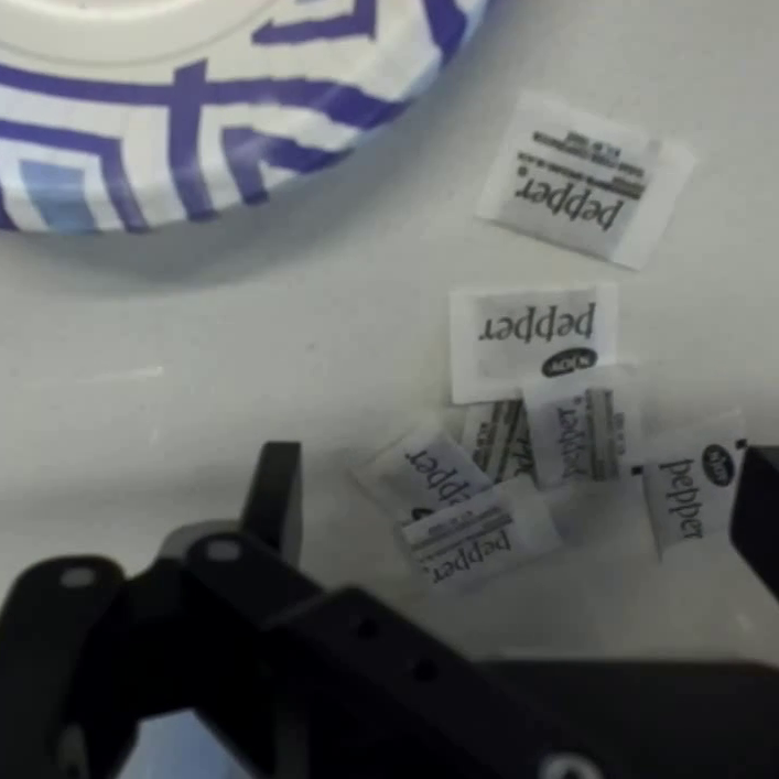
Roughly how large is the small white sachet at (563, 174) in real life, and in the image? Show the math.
Actual span ≈ 3.9 cm
Edge pixels: (499, 152), (672, 213)
Span in the image = √((672 - 499)² + (213 - 152)²) = 183 px
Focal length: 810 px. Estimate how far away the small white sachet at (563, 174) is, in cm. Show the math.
Distance from the camera = focal length × actual span / span in the image = 810 × 3.9 / 183 = 17.3 cm
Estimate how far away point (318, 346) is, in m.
0.18
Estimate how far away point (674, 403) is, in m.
0.19
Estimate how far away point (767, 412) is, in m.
0.19
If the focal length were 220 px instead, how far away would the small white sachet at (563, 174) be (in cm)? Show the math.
Distance from the camera = focal length × actual span / span in the image = 220 × 3.9 / 183 = 4.7 cm
